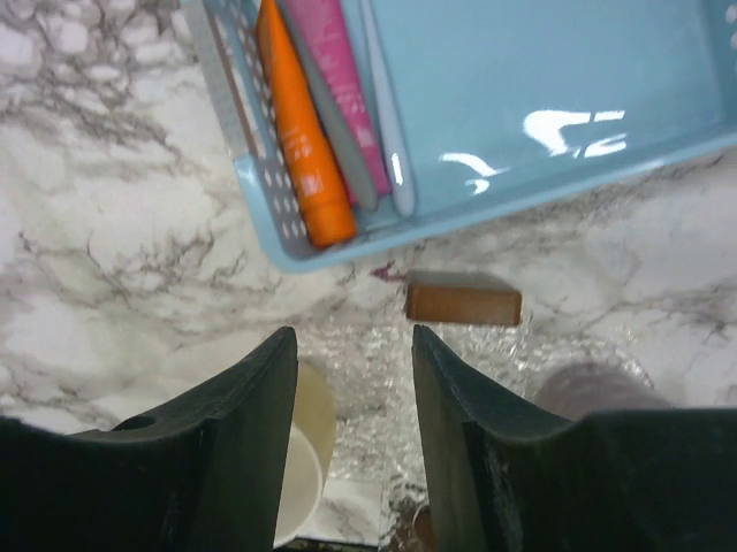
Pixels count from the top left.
What's the distance to the surface at (364, 129) from the camera position, in millimetres? -> 274 millimetres
Work out how far the surface at (440, 76) is from the camera's viewpoint. [millimetres] -> 290 millimetres
How long would a straight line from the surface at (533, 39) to the surface at (364, 129) be, in millimetres? -> 123 millimetres
The surface at (574, 25) — depth, in millimetres? -> 279 millimetres
